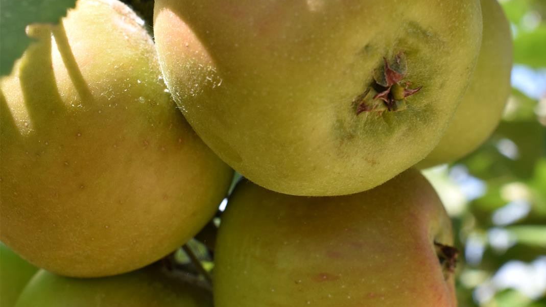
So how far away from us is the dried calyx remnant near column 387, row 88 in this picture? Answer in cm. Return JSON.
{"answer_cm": 27.8}

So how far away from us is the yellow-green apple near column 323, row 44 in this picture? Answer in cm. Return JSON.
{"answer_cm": 26.2}

